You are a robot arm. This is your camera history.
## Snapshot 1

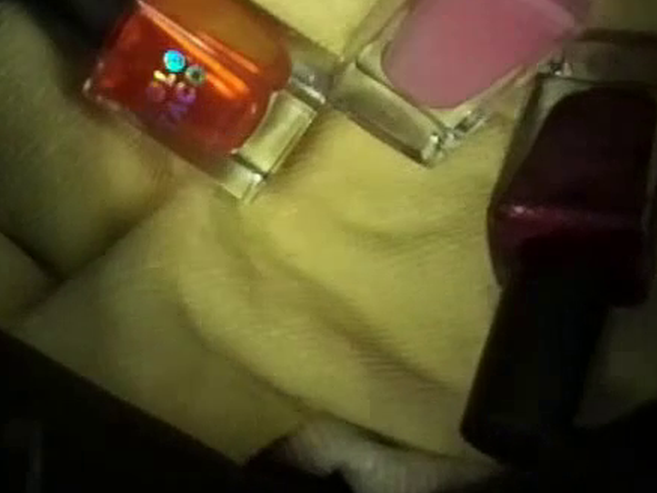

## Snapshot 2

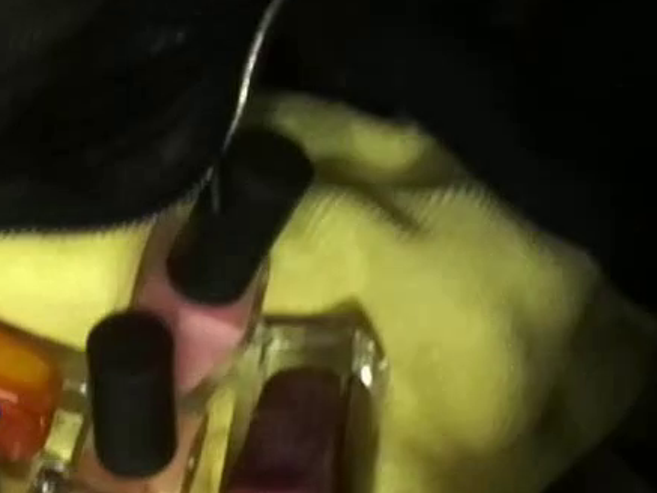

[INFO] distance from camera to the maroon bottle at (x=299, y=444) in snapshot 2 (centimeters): 23.2
